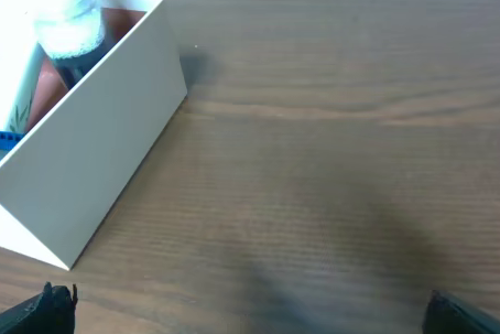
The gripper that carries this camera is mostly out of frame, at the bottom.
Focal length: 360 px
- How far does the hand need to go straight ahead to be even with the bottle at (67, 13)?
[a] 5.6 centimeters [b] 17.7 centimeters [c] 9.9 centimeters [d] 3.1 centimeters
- b
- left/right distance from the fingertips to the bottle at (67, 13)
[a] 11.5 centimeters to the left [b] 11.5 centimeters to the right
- a
